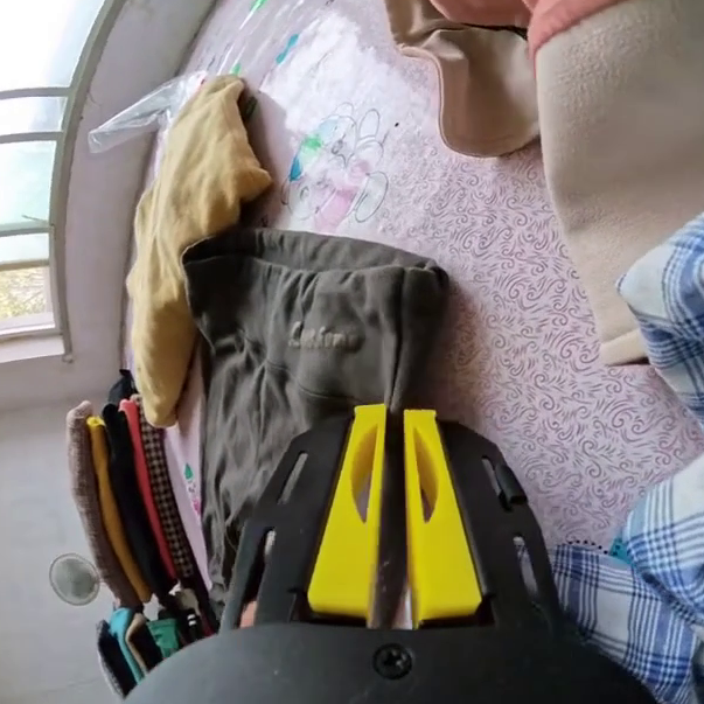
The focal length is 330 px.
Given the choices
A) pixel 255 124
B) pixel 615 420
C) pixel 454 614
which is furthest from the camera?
pixel 255 124

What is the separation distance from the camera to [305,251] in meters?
0.311

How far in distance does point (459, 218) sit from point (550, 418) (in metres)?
0.137

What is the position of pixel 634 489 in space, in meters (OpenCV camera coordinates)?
(0.145, 0.066, 0.119)

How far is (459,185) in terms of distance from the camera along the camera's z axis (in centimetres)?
20.2

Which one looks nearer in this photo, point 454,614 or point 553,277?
point 454,614

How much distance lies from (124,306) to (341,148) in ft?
8.297

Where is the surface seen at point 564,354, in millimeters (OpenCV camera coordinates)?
(113, -2, 154)

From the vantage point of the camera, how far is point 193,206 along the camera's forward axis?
0.404 m

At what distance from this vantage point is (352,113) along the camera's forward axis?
0.281 m

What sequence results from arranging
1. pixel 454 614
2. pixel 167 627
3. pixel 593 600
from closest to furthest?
pixel 454 614 < pixel 593 600 < pixel 167 627

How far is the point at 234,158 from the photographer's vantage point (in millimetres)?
360

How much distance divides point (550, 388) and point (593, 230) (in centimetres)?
9.0

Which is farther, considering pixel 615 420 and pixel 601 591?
pixel 615 420

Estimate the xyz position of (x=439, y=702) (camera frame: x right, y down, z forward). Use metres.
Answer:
(0.012, 0.052, 0.030)

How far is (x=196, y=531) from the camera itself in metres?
0.813

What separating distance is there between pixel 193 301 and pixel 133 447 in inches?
33.18

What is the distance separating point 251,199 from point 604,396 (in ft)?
1.369

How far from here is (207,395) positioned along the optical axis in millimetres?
541

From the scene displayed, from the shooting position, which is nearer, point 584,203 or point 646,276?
point 646,276

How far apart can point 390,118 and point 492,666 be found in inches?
12.91

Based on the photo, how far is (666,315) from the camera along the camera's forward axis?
6.1cm

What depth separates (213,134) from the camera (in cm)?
38.9
